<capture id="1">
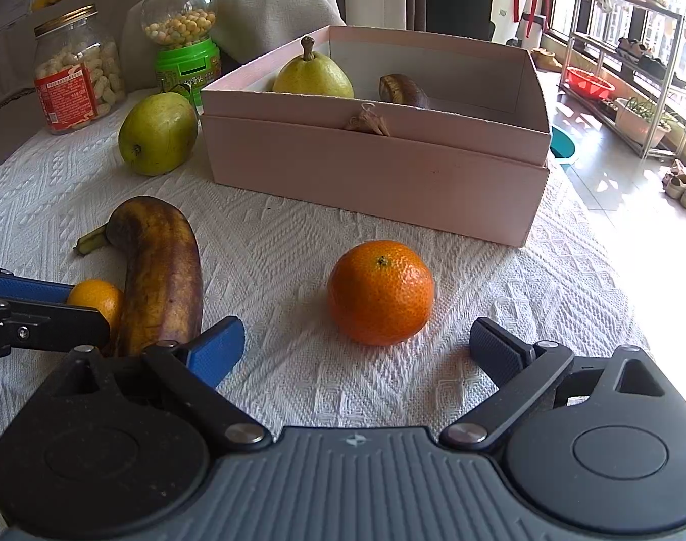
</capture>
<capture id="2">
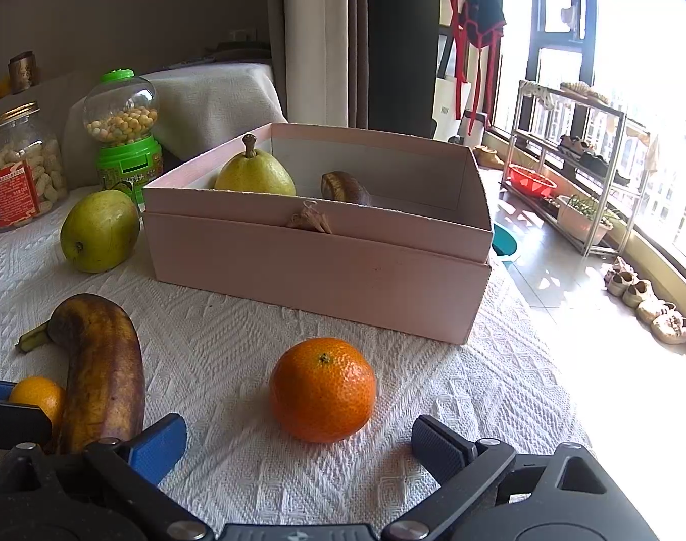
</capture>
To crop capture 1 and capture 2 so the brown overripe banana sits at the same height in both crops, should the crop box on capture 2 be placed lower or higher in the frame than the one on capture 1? Lower.
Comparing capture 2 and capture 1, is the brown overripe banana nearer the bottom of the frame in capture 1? No.
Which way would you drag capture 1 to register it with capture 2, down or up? Down.
